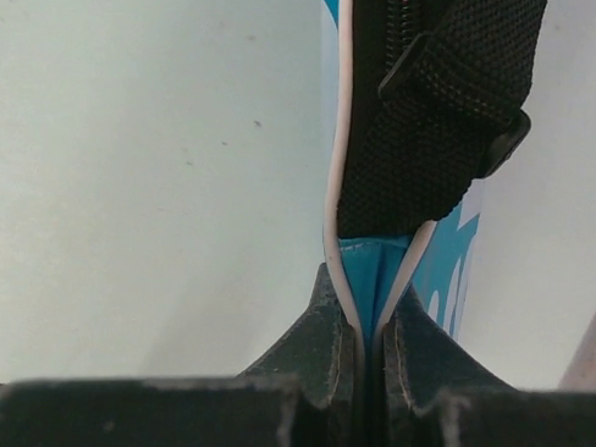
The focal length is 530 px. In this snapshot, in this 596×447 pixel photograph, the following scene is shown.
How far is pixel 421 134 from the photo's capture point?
3.84 inches

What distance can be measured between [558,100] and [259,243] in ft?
0.73

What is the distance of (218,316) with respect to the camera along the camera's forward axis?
0.32 m

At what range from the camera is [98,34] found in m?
0.28

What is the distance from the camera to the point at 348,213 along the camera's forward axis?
3.92 inches

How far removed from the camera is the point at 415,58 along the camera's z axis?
96 mm

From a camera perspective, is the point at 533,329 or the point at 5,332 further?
the point at 533,329

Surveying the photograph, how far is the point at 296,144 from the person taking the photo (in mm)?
307

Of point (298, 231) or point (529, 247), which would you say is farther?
point (529, 247)

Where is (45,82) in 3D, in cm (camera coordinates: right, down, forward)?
(-12.3, -7.0, 27.9)

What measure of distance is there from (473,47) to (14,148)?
0.25 m

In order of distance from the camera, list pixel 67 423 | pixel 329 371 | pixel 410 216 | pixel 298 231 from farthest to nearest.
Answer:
1. pixel 298 231
2. pixel 410 216
3. pixel 329 371
4. pixel 67 423

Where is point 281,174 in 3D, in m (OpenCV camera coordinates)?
(-0.008, -0.029, 0.308)

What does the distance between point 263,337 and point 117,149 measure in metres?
0.13

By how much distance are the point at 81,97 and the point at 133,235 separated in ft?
0.25

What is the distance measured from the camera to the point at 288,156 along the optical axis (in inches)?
12.12

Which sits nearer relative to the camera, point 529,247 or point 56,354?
point 56,354

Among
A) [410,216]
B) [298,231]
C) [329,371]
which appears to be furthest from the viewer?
[298,231]

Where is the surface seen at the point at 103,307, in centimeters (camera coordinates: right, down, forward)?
(-10.3, 4.5, 30.2)

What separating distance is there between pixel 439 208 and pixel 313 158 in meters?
0.22

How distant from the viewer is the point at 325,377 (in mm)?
76

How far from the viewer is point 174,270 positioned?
0.31 metres

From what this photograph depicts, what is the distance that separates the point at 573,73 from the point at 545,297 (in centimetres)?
15.9
